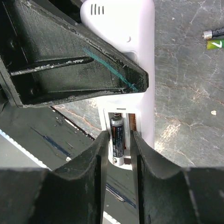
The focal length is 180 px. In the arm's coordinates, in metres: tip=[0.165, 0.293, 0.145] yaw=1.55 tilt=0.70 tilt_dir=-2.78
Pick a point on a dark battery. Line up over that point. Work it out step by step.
Dark battery: at (117, 148)
Going straight down, the gripper lands at: (118, 134)
Offset right in the image ≈ -0.002 m
Offset up in the image ≈ -0.012 m
Image right, in the arm's axes = (cos(yaw), sin(yaw)) = (cos(1.55), sin(1.55)) = (0.021, 1.000)
Image up, in the arm's axes = (-sin(yaw), cos(yaw)) = (-1.000, 0.021)
Move = offset right × image right + offset up × image up = -0.002 × (0.021, 1.000) + (-0.012) × (-1.000, 0.021) = (0.012, -0.002) m
Target = tip + move = (0.165, 0.293) + (0.012, -0.002) = (0.177, 0.291) m
Length of the move = √(0.012² + (-0.002)²) = 0.012 m
Already lined up (within 0.02 m)? 0.012 < 0.02, so yes
